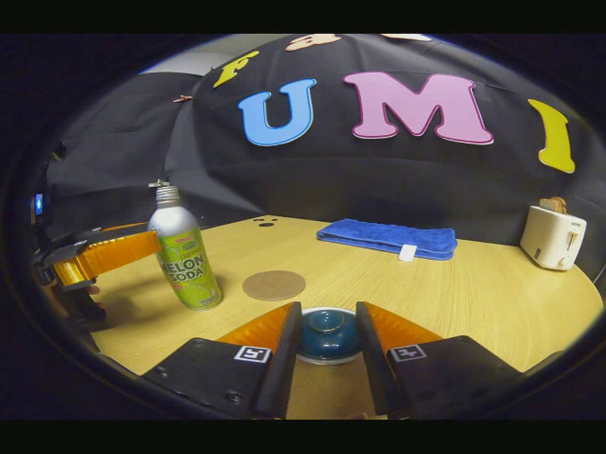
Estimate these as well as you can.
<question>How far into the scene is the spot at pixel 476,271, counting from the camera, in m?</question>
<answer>about 0.236m</answer>
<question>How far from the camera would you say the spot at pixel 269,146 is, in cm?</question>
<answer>about 60.5cm</answer>
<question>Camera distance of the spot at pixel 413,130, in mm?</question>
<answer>about 339mm</answer>
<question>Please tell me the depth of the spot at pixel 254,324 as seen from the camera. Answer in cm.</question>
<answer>about 10.4cm</answer>
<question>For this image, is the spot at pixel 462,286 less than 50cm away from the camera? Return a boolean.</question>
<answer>true</answer>
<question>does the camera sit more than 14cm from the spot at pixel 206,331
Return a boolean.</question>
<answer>true</answer>
